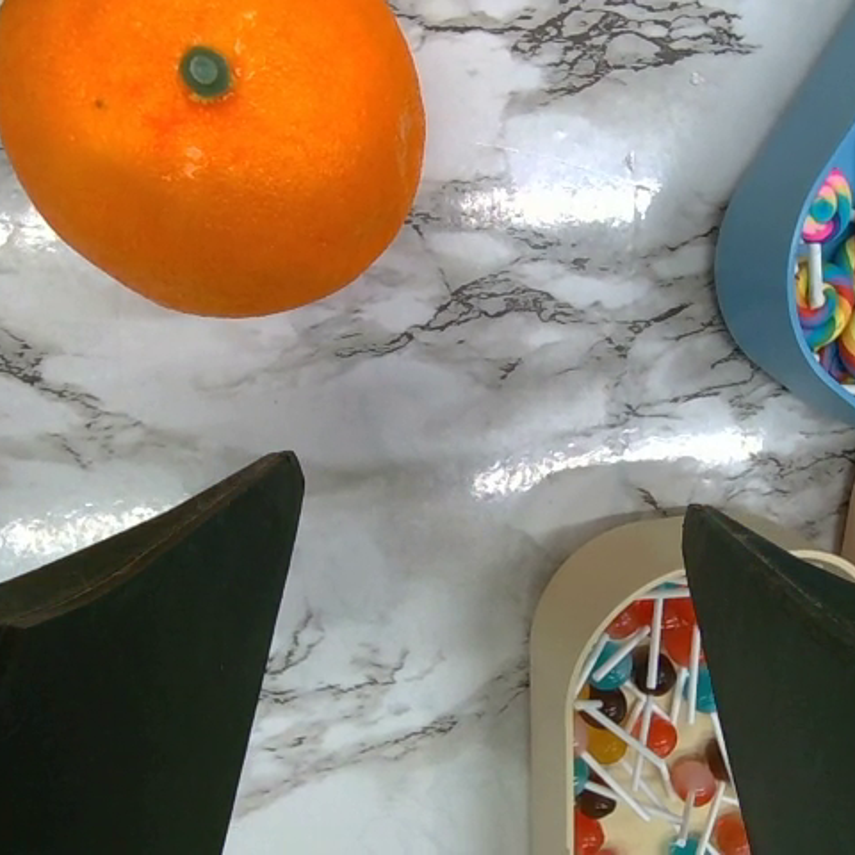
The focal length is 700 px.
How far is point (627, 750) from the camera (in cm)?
22.8
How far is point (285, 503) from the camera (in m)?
0.151
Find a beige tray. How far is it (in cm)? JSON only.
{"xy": [636, 556], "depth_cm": 19.4}
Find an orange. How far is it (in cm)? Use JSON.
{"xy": [219, 150], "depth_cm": 10.8}
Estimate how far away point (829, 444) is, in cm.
23.8
